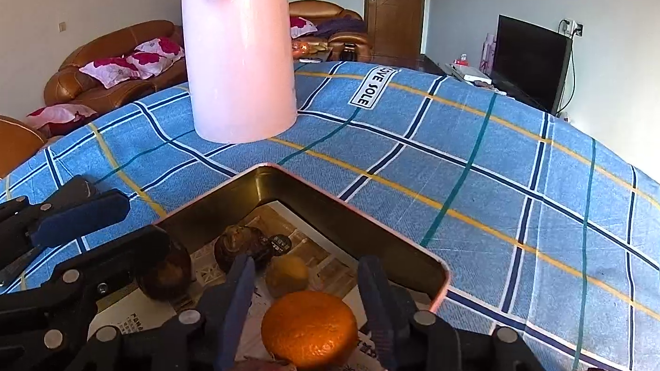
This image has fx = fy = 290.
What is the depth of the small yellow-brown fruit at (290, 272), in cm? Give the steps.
Physical size ≈ 2.9 cm
Edge pixels: (265, 281), (309, 267)
Size in pixels = √((309 - 265)² + (281 - 267)²) = 46 px
Distance = focal length · physical size / size in pixels = 290 · 2.9 / 46 = 18.3 cm
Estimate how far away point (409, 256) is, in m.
0.15
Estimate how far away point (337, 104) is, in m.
0.37
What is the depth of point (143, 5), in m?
2.58
